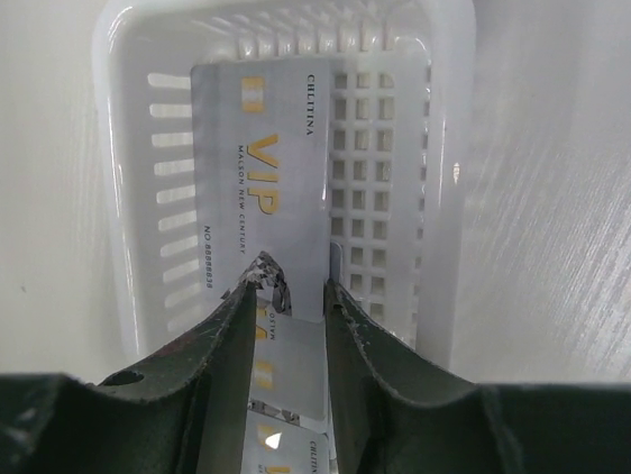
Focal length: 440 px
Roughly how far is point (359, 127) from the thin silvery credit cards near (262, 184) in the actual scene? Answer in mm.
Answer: 38
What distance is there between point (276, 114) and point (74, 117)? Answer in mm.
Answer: 106
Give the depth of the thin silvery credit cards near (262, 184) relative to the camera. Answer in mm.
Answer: 150
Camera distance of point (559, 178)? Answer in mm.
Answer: 123
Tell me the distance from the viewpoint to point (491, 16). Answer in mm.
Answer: 120
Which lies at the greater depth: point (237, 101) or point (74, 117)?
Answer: point (74, 117)
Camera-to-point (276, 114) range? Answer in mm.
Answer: 142
